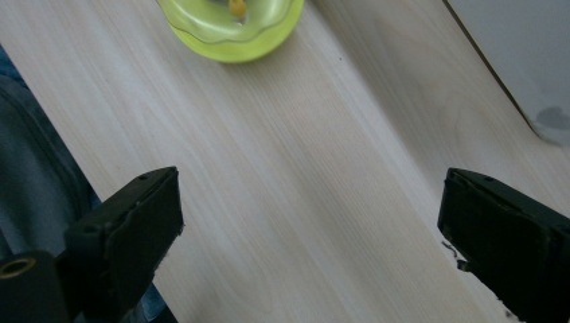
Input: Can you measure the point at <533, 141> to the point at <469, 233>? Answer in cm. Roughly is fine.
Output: 18 centimeters
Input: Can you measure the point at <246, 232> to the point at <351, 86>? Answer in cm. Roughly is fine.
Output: 13 centimeters
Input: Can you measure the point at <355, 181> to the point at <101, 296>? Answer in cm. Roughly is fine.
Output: 17 centimeters
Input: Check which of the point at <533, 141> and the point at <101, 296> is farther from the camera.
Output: the point at <533, 141>
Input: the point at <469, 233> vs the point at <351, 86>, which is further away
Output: the point at <351, 86>
